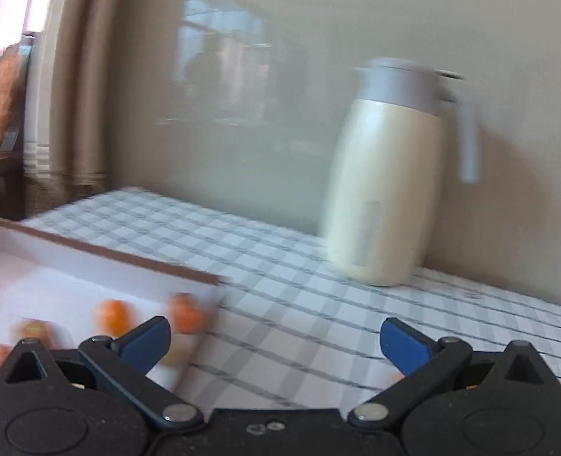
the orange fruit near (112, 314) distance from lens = 23 centimetres
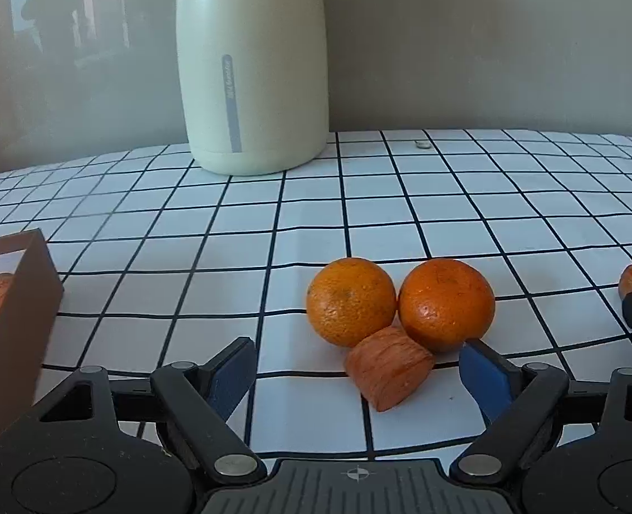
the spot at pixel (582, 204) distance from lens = 28 centimetres
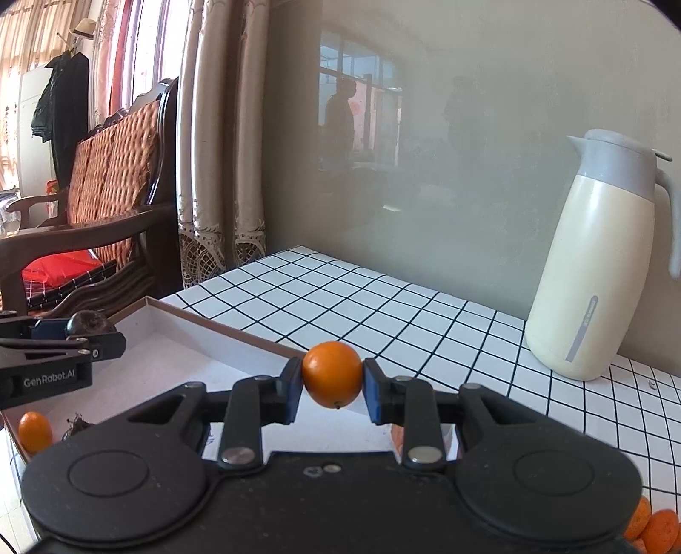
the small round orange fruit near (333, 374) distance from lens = 13 centimetres
